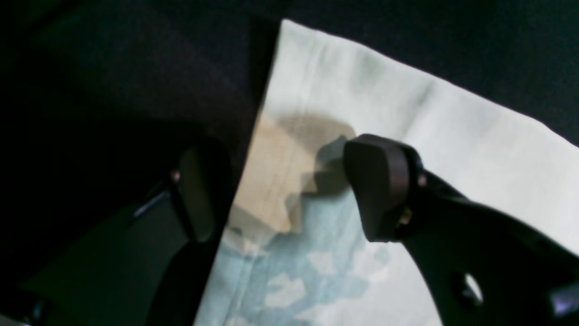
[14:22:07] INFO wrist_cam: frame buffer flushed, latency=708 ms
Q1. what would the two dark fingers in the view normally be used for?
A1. gripping and picking things up

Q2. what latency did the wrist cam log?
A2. 708 ms

Q3. What's the length of the vector from the cloth @ column 407, row 112 to the spot at column 160, row 15 (metres)? Roughly is fine.
A3. 0.12 m

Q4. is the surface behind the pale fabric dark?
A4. yes, it's nearly black

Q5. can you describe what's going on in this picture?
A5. a dark two-fingered gripper is reaching in from the bottom, over a piece of pale fabric with patches of tan and light blue-grey. the fabric lies across a very dark surface, with one corner near the top of the view.

